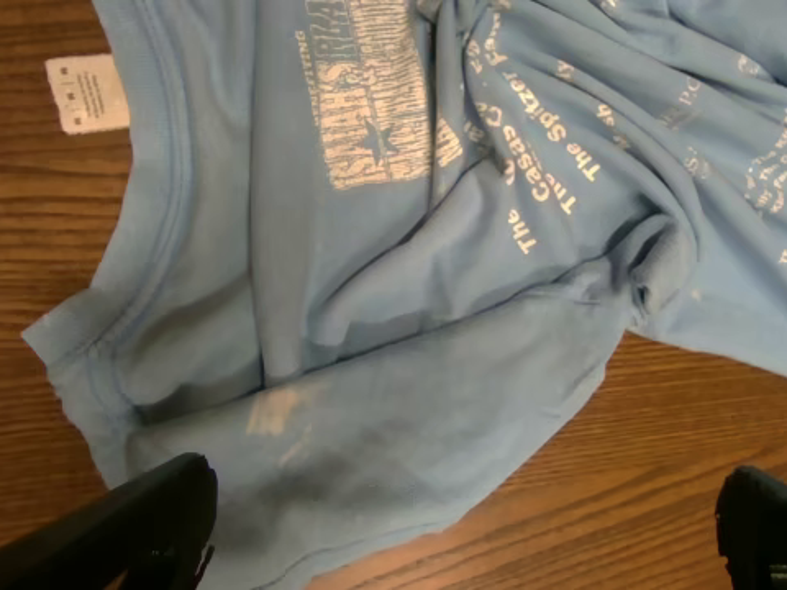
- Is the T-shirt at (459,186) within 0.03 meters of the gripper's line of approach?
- yes
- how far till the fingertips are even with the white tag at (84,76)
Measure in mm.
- 138 millimeters.
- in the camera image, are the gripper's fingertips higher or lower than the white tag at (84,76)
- The gripper's fingertips are lower in the camera image.
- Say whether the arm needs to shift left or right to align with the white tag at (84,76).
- Pretty sure it's left.
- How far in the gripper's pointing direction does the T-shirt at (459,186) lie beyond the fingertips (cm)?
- It's 16.5 centimeters.
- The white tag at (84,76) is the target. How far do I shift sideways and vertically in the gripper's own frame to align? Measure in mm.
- The gripper should go 142 millimeters to the left and 60 millimeters up.
